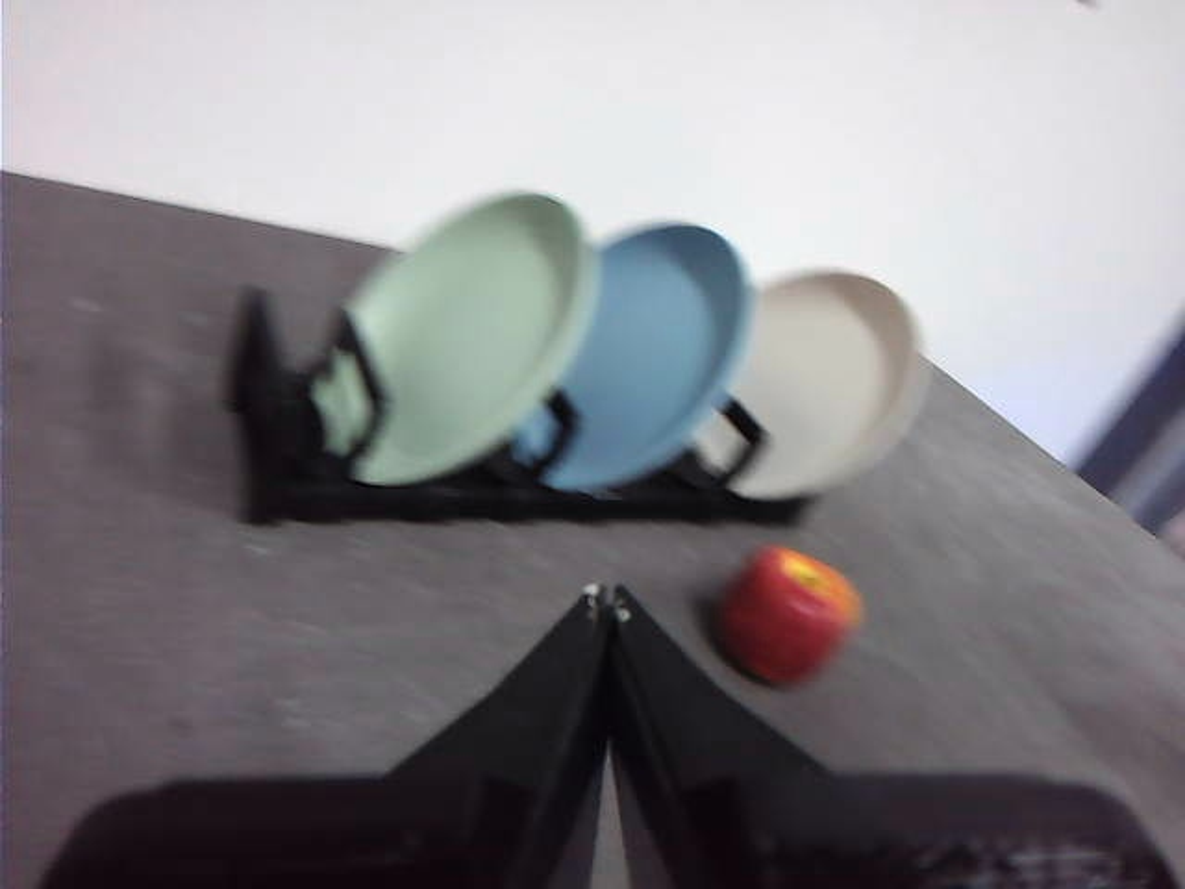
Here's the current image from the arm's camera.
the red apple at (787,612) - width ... 0.064 m
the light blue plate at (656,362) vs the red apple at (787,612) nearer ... The red apple
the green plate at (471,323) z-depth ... 0.510 m
